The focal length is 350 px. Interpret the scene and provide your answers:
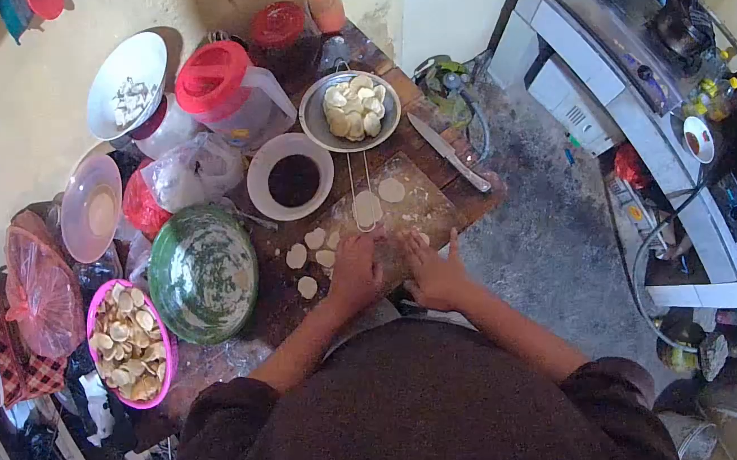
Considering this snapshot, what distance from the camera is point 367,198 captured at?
611 millimetres

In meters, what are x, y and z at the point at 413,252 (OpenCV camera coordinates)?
(0.072, 0.037, 0.559)

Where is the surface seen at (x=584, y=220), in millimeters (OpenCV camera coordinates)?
(977, -23, 1358)

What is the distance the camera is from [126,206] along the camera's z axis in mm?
570

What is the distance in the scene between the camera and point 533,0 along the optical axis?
0.926 metres

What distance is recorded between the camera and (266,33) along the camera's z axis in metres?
0.566

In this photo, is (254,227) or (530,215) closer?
(254,227)

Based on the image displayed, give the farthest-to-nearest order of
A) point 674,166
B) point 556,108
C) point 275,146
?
point 556,108
point 674,166
point 275,146

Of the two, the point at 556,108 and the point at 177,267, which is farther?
the point at 556,108

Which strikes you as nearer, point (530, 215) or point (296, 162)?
point (296, 162)

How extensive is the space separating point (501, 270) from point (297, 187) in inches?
41.18

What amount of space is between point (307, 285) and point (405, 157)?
0.949 ft

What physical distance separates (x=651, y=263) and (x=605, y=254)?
25.6 centimetres

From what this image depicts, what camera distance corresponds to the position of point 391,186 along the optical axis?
24.03 inches

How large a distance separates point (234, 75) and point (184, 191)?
24.8 centimetres

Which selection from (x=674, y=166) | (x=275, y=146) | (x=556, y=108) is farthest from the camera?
(x=556, y=108)

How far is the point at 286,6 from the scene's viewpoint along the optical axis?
555mm

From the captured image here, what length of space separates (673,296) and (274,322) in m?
1.730

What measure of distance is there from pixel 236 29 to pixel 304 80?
0.177m

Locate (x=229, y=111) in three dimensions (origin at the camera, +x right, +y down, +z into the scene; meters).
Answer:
(-0.224, -0.181, 0.497)

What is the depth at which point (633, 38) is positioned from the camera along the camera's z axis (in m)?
0.718

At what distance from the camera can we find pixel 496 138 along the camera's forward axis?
1.443 m

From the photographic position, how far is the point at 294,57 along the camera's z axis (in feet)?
1.979
